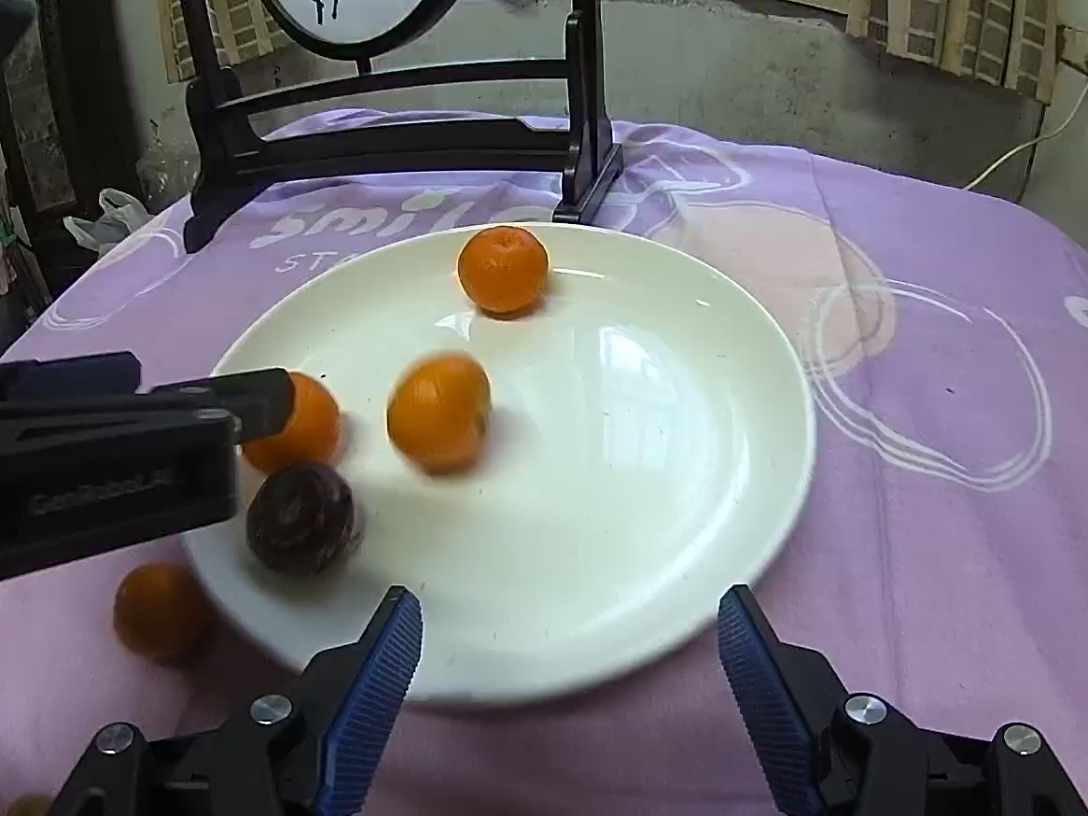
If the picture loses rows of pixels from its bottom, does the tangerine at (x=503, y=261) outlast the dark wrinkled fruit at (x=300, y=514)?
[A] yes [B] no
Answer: [A] yes
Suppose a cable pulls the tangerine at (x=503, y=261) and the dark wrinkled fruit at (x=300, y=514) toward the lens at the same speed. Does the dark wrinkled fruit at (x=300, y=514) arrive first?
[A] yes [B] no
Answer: [A] yes
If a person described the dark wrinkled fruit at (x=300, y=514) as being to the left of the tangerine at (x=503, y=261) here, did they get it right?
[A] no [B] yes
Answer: [B] yes
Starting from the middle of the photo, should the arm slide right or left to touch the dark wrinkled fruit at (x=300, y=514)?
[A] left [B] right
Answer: [A] left
